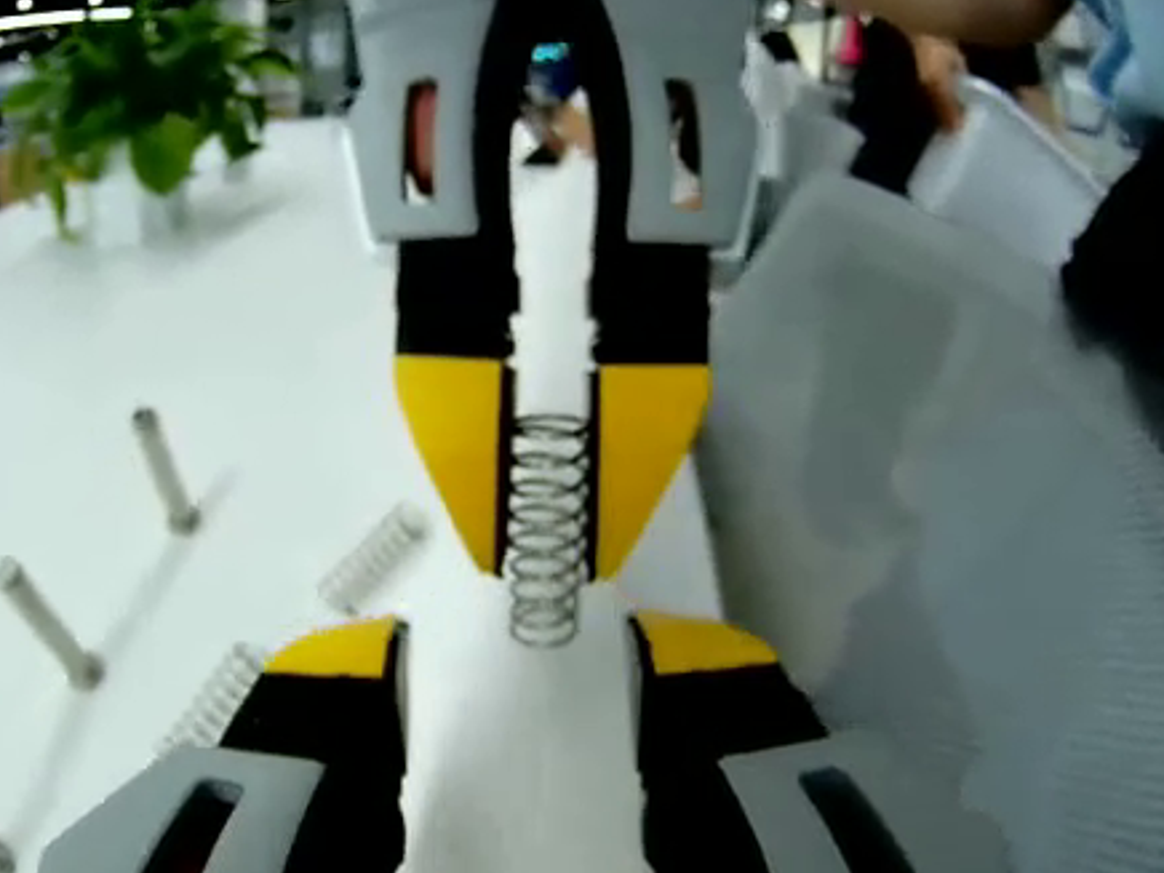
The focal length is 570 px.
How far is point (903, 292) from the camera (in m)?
0.200
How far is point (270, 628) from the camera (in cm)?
17.0
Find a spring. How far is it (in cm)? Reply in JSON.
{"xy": [551, 441], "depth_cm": 11.3}
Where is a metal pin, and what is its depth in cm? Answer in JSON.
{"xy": [70, 655], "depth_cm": 12.6}
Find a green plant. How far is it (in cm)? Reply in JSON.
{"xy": [148, 86], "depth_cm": 43.1}
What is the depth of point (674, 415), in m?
0.100
